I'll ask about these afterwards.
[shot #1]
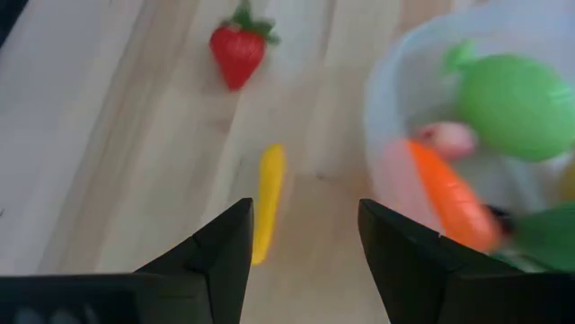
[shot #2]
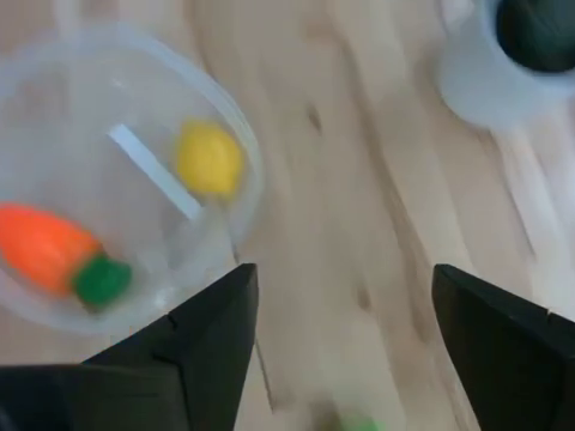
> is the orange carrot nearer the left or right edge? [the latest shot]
left
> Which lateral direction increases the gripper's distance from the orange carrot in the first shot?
left
